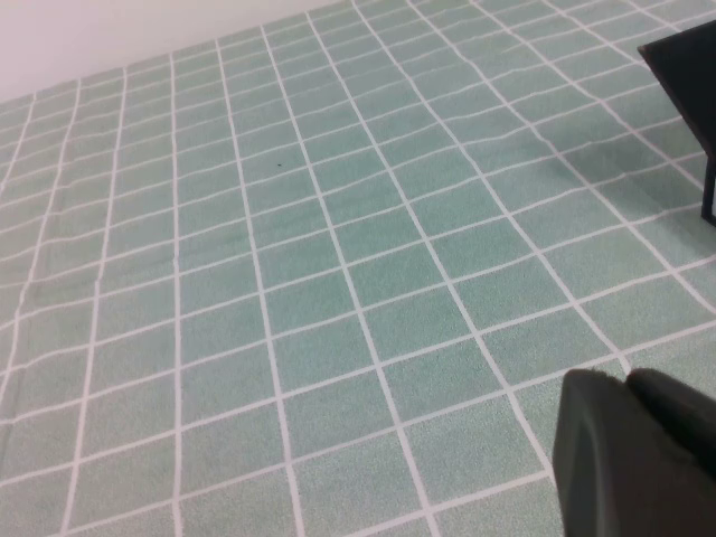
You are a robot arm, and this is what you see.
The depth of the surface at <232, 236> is 41.5 cm.
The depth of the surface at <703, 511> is 7.1 cm.
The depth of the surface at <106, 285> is 40.6 cm.
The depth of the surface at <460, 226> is 36.8 cm.
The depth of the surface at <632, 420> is 9.3 cm.
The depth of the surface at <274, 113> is 53.5 cm.
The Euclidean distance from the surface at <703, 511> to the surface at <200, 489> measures 23.7 cm.
